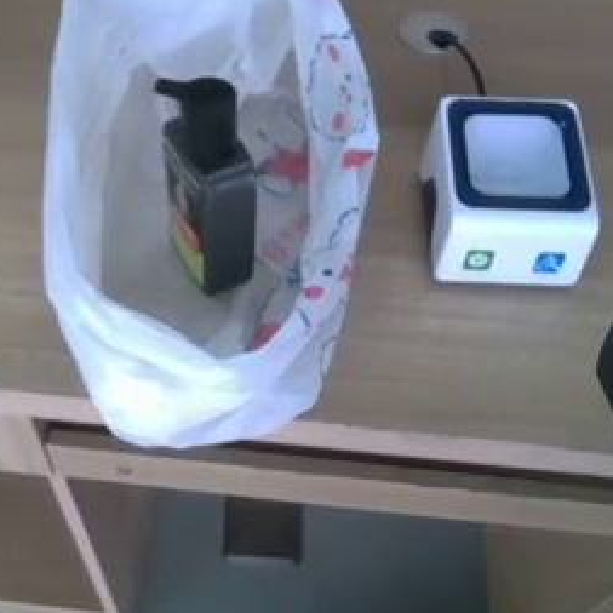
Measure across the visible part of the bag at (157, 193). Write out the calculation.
True size ≈ 18.7 cm
Edge pixels: (44, 193), (367, 193)
Size in pixels = 367 − 44 = 323 px
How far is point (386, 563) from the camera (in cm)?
118.0
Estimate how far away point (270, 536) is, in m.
1.195
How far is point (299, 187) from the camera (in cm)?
57.7
